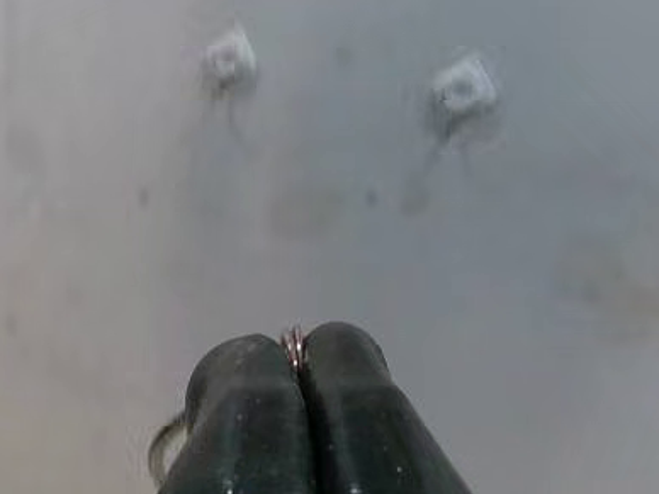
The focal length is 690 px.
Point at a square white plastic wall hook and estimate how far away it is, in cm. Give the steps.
Position in the image: (228, 56)
Opposite edges: (203, 71), (252, 50)
Size in pixels = sqrt((252 - 203)^2 + (71 - 50)^2) = 53 px
Real size: about 5.4 cm
Distance from the camera = focal length * real size / size in pixels = 690 * 5.4 / 53 = 70.3 cm
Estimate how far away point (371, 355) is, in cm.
8.4
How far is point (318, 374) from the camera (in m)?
0.080
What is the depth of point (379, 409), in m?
0.068
